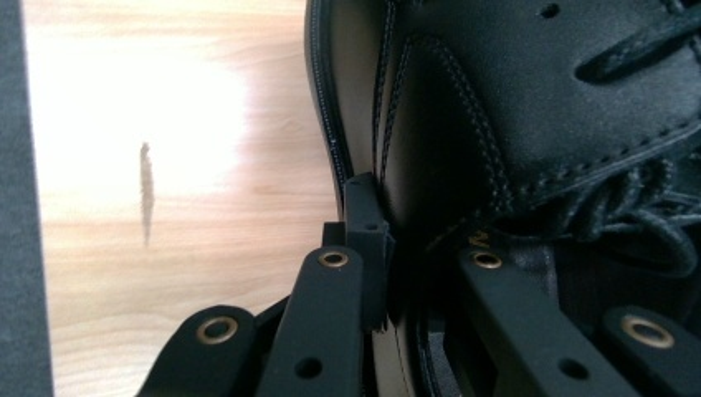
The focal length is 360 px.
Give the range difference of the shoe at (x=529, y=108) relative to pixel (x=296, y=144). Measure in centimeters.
-27.2 centimeters
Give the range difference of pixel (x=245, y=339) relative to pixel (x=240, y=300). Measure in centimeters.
-26.7 centimeters
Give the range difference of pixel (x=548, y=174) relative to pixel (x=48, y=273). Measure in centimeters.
-21.5 centimeters
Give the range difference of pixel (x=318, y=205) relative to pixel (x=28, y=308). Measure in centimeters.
-31.8 centimeters
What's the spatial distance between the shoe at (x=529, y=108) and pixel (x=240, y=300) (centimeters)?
31.0 centimeters
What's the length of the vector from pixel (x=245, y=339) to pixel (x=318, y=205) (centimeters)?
29.2 centimeters
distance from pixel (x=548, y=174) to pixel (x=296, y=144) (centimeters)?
29.3 centimeters
